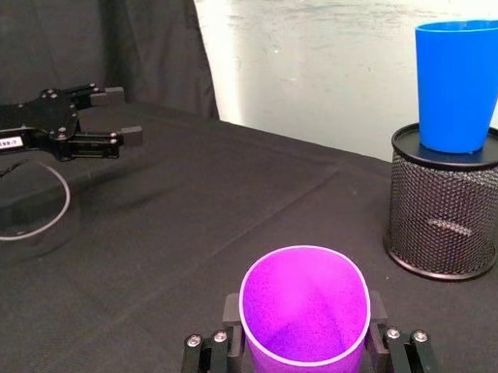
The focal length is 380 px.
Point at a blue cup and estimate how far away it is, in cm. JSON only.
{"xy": [462, 55], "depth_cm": 22.2}
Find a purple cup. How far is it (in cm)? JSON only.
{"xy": [305, 303], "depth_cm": 17.1}
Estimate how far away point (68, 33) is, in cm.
75.2
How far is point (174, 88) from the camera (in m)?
0.952
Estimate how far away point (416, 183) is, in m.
0.257
